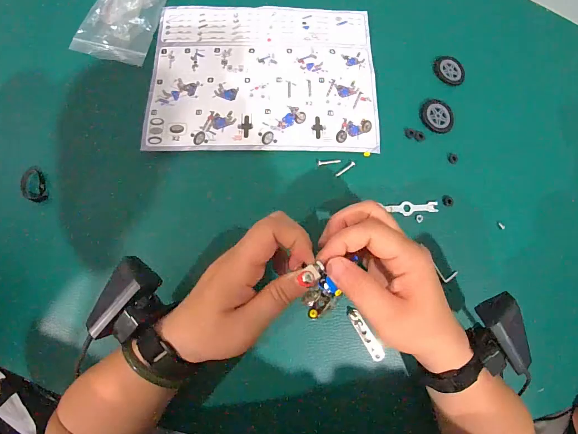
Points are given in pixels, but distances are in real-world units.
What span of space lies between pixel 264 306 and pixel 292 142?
0.524 feet

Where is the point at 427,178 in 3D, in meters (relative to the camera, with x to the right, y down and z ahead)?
(0.137, -0.037, 0.320)

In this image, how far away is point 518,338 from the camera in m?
0.209

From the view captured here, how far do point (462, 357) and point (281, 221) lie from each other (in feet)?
0.557

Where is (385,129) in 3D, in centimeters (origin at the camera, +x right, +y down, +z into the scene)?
(9.5, -8.6, 32.2)

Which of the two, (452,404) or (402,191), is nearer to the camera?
(452,404)

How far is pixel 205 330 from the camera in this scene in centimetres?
21.0

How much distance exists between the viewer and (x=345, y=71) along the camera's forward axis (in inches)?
12.85

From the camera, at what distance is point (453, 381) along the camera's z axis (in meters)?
0.223

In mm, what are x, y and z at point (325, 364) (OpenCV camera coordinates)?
(34, 139, 300)

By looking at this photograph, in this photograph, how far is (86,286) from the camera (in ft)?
0.972

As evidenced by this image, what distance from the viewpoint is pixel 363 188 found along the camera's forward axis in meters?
0.317

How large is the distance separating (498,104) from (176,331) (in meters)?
0.396

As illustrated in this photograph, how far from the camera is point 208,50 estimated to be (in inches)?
12.63

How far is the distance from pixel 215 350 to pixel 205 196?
0.143 metres

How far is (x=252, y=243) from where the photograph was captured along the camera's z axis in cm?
21.1

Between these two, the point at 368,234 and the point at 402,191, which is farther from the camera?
the point at 402,191

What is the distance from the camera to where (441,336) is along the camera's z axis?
0.702 feet

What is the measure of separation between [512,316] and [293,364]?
0.639 feet

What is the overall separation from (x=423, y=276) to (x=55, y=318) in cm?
35.1
